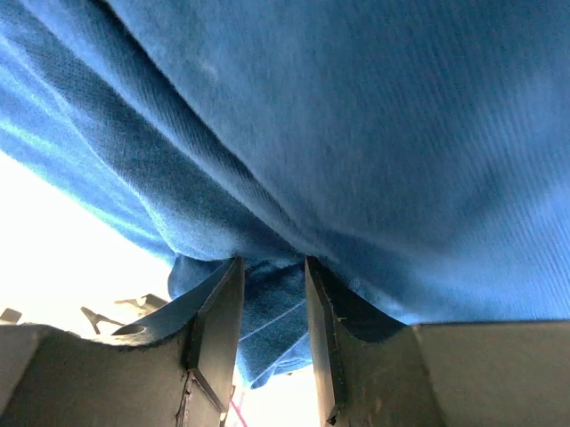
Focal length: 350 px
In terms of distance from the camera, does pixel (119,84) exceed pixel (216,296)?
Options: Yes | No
No
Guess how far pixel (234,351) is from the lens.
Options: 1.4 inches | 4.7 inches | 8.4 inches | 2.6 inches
4.7 inches
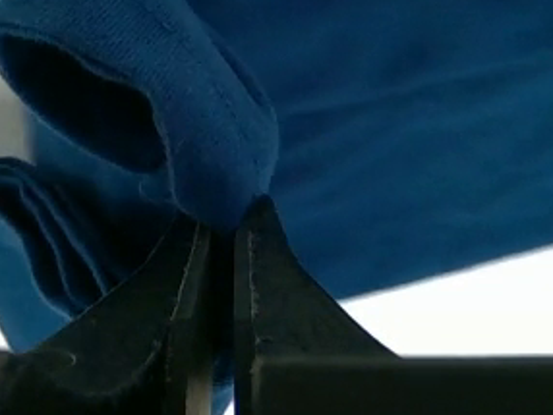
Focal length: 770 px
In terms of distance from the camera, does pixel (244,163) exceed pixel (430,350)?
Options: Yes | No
No
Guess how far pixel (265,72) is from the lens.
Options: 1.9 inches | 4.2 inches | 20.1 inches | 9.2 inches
9.2 inches
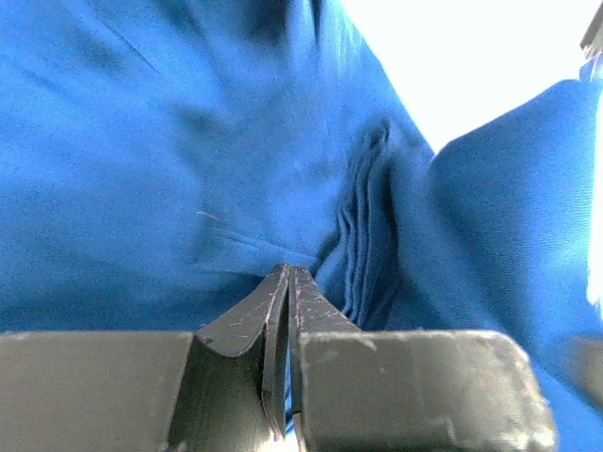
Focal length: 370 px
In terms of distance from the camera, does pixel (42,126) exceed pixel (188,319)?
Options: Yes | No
No
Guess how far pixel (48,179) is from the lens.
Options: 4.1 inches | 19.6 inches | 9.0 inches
4.1 inches
